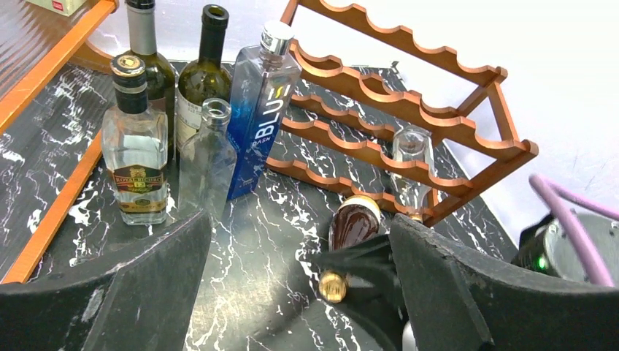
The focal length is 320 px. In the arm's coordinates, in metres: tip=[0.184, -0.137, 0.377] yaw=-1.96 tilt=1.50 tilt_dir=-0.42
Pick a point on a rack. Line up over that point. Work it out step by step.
Rack: pixel (445, 122)
Going straight down, the gripper lands at: (212, 337)
Error right in the picture ~ 0.270 m
Error up in the picture ~ 0.267 m
Picture right, in the arm's axes = (cos(yaw), sin(yaw)) = (cos(-1.96), sin(-1.96)) = (-0.379, -0.925)
Picture up, in the arm's axes = (-sin(yaw), cos(yaw)) = (0.925, -0.379)
Move = error right * picture right + error up * picture up = 0.270 * (-0.379, -0.925) + 0.267 * (0.925, -0.379) = (0.145, -0.351) m
Target = tip + move = (0.184, -0.137) + (0.145, -0.351) = (0.329, -0.488) m
Length of the move = sqrt(0.145**2 + (-0.351)**2) = 0.380 m
Lined up before the move (within 0.02 m)? 0.380 >= 0.02, so no
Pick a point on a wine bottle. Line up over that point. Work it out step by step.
Wine bottle: pixel (138, 45)
Going straight down, the gripper lands at: (212, 337)
Error right in the picture ~ -0.153 m
Error up in the picture ~ 0.266 m
Picture right, in the arm's axes = (cos(yaw), sin(yaw)) = (cos(-1.96), sin(-1.96)) = (-0.379, -0.925)
Picture up, in the arm's axes = (-sin(yaw), cos(yaw)) = (0.925, -0.379)
Move = error right * picture right + error up * picture up = -0.153 * (-0.379, -0.925) + 0.266 * (0.925, -0.379) = (0.304, 0.041) m
Target = tip + move = (0.184, -0.137) + (0.304, 0.041) = (0.488, -0.096) m
Length of the move = sqrt(0.304**2 + 0.041**2) = 0.307 m
Lined up before the move (within 0.02 m)? 0.307 >= 0.02, so no
